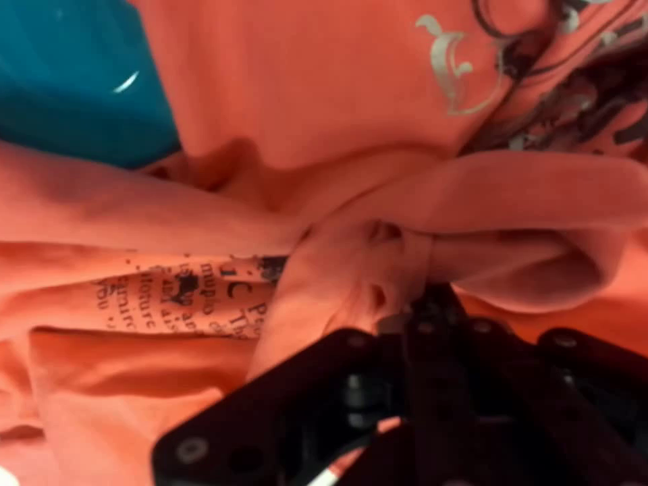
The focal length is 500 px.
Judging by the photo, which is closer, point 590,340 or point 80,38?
point 590,340

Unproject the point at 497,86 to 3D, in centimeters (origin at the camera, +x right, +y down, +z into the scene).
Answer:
(5.2, -4.7, 14.8)

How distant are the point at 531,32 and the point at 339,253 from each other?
8.6 centimetres

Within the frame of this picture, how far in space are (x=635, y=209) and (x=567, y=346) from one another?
0.152 feet

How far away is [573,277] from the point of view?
151mm

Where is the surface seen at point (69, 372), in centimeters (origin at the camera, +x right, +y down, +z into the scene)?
(-11.2, 5.7, 22.0)

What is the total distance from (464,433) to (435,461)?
11 mm

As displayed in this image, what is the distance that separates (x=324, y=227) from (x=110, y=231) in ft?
0.235

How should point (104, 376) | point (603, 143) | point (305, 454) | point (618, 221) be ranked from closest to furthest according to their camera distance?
point (305, 454) < point (618, 221) < point (603, 143) < point (104, 376)

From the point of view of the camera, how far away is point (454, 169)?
5.86 inches

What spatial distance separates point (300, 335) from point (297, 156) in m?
0.063

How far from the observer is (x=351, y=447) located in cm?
11.9

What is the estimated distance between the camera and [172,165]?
0.577ft

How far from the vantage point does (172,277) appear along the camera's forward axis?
20.1 centimetres

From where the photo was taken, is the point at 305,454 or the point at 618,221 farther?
the point at 618,221

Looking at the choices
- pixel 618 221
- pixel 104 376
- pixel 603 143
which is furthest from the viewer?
pixel 104 376

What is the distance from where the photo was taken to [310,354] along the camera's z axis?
0.378 feet

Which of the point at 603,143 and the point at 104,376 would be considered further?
the point at 104,376

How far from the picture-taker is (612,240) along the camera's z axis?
0.462 ft

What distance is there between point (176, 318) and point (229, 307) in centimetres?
2.3

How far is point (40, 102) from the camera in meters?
0.166

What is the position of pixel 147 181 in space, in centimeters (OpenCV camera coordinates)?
(-6.0, -2.1, 17.0)

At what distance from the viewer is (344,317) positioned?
0.559 feet
